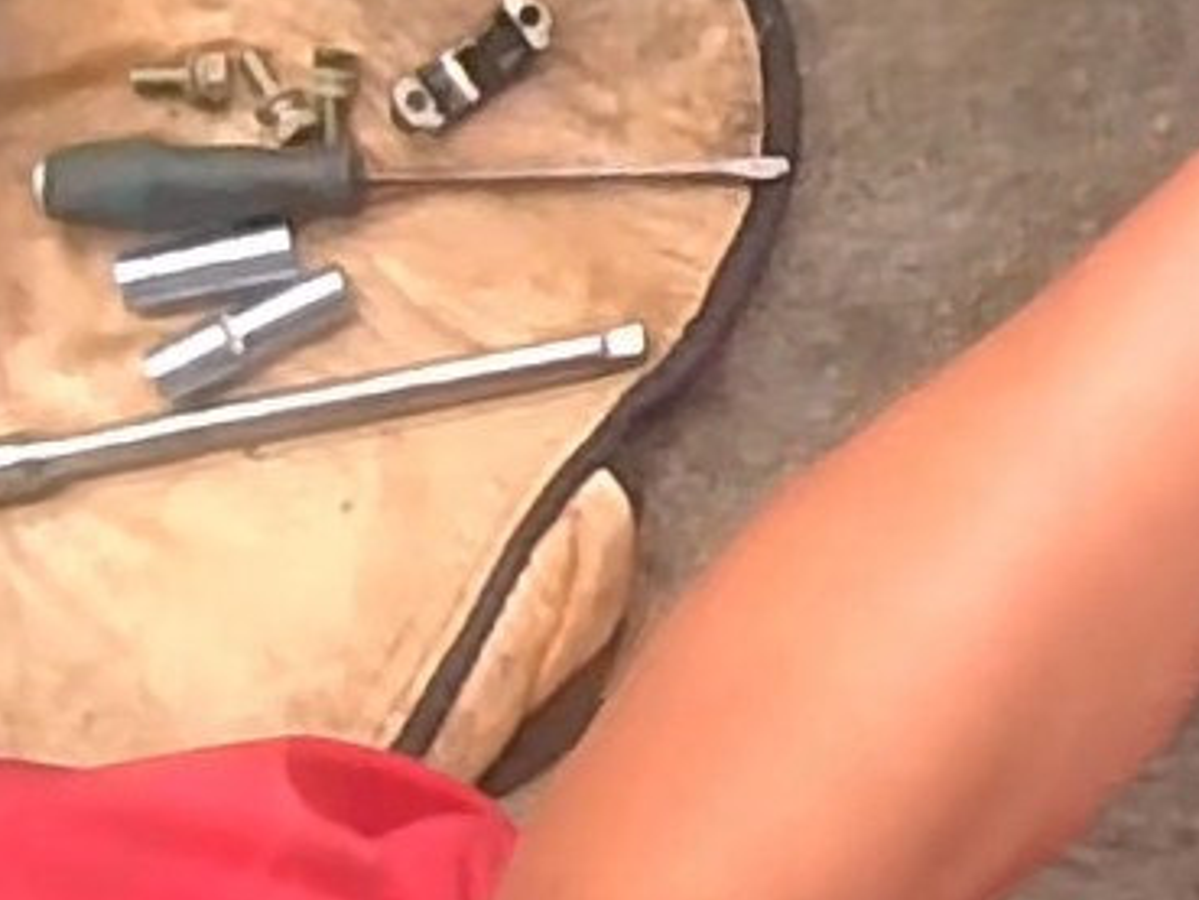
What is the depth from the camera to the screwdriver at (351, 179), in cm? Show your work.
Opposite edges: (36, 184), (780, 184)
Real size across the line of sight ≈ 26.1 cm
Size in the image = 780 - 36 = 744 px
Focal length ≈ 1980 px
Distance from the camera = focal length × real size / size in the image = 1980 × 26.1 / 744 = 69.5 cm
